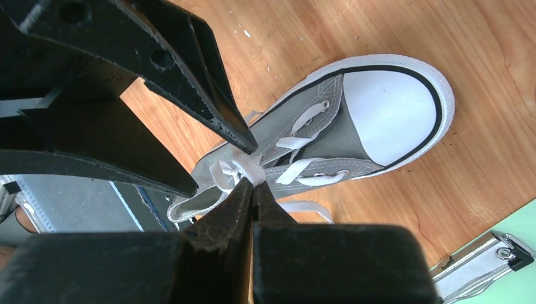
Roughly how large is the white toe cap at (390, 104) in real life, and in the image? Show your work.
Real size ≈ 5.7 cm
Edges: (376, 70), (410, 151)
Apparent size = √((410 − 376)² + (151 − 70)²) = 88 px
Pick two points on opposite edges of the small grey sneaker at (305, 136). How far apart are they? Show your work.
Real size ≈ 8.2 cm
Edges: (294, 87), (318, 187)
Apparent size = √((318 − 294)² + (187 − 87)²) = 103 px
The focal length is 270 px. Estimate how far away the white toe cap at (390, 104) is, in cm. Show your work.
Depth = focal length × real size ÷ apparent size = 270 × 5.7 ÷ 88 = 17.5 cm
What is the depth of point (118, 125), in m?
0.157
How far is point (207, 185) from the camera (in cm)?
26.5
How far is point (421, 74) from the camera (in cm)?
16.2
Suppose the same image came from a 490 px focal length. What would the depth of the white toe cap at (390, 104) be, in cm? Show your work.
Depth = focal length × real size ÷ apparent size = 490 × 5.7 ÷ 88 = 31.7 cm
